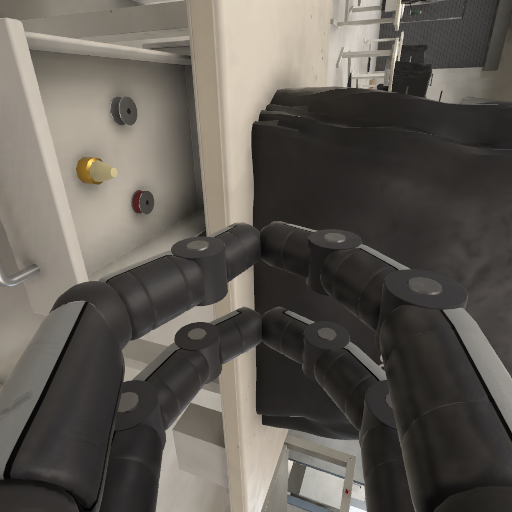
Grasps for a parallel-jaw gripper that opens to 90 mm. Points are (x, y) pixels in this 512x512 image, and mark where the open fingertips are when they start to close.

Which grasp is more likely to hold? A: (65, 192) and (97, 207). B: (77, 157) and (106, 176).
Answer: B

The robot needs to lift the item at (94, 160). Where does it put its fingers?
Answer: [[65, 172], [111, 164]]

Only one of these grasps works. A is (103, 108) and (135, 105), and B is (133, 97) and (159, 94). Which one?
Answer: A

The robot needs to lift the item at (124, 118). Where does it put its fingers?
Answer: [[117, 85], [124, 135]]

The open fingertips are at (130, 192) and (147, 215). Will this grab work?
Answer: Yes

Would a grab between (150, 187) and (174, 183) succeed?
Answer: No

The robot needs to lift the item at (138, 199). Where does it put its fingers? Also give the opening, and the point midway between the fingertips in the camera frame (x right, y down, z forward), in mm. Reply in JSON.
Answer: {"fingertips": [[138, 222], [141, 181]], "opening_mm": 48, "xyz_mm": [-137, -64, 413]}

